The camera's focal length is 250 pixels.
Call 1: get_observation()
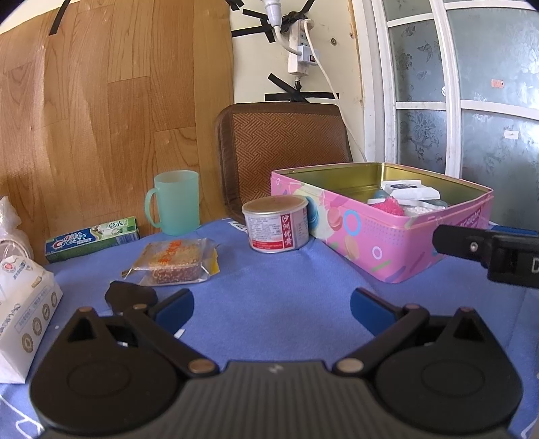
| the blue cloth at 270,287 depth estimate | 236 mm |
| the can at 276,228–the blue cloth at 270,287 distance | 82 mm |
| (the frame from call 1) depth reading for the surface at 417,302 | 192 mm |
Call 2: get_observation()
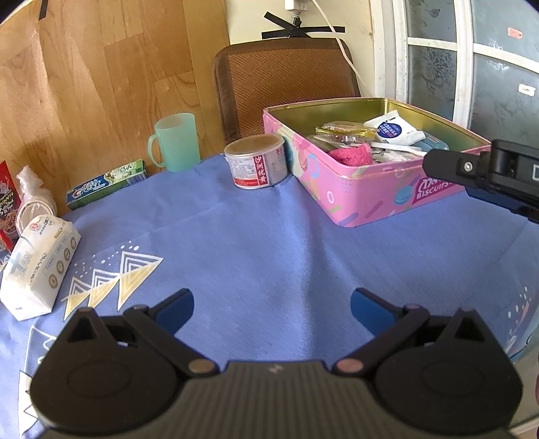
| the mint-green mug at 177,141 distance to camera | 410 mm |
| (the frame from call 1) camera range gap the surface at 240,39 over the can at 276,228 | 138 mm |
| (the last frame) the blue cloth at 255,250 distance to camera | 244 mm |
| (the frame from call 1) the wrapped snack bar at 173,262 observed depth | 243 mm |
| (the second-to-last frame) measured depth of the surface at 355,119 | 655 mm |
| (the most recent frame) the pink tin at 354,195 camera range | 230 mm |
